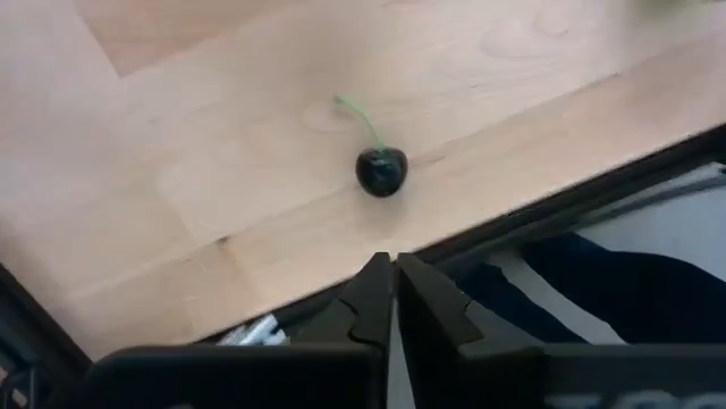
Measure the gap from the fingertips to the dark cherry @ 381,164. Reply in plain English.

Measured from the fingertips, the dark cherry @ 381,164 is 8.1 cm away.

